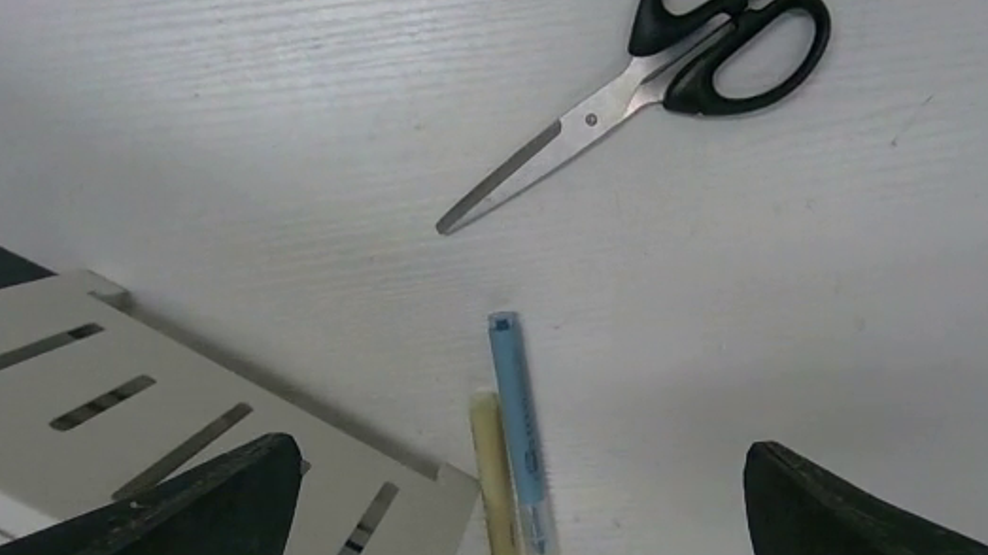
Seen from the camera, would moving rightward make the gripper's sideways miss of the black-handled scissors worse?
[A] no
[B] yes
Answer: A
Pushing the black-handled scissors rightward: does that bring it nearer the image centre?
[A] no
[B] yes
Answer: A
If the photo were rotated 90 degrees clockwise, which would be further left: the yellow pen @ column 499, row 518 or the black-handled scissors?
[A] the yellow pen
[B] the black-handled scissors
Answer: A
